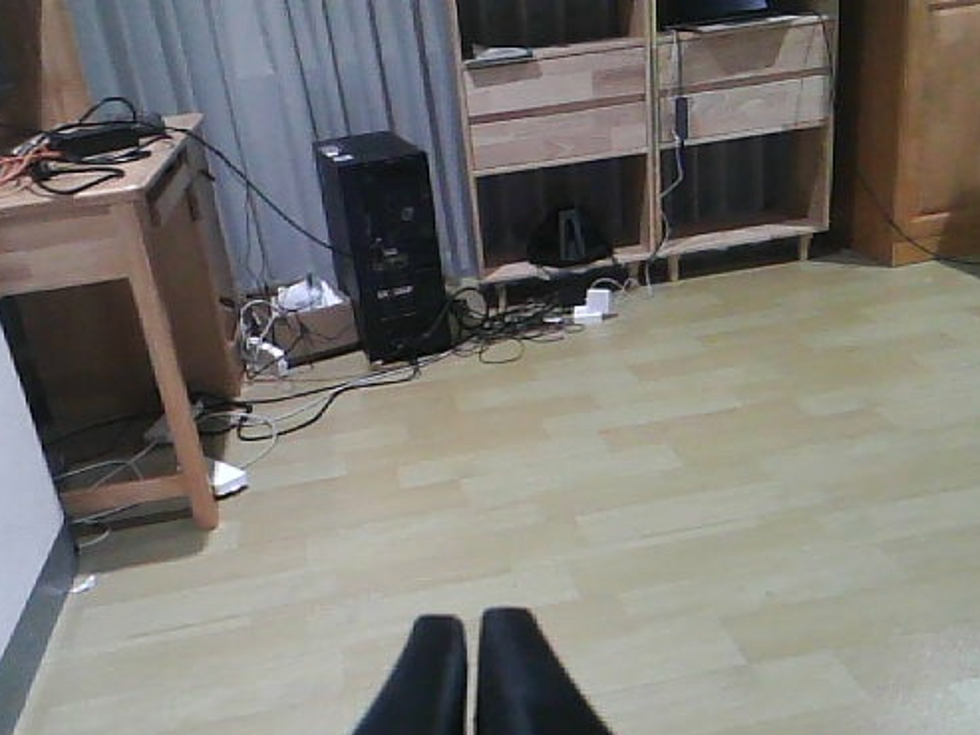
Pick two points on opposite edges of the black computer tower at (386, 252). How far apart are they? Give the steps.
True size ≈ 60.7 cm
Endpoints: (367, 133), (404, 358)
Apparent size = √((404 − 367)² + (358 − 133)²) = 228 px
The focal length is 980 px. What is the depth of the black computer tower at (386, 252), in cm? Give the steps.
Distance = focal length × true size / apparent size = 980 × 60.7 / 228 = 260.9 cm
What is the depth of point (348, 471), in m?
2.107
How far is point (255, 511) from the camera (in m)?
1.998
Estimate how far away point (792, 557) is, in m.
1.774
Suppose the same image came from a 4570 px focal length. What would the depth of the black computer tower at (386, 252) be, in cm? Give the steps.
Distance = focal length × true size / apparent size = 4570 × 60.7 / 228 = 1216.7 cm
